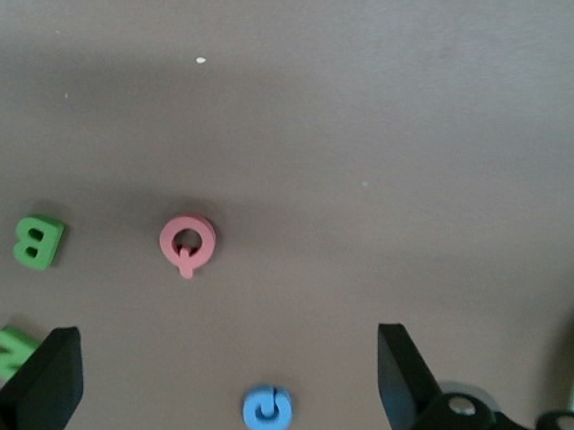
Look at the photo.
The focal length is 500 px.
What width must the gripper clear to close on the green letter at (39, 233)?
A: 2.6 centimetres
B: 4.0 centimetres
A: 2.6 centimetres
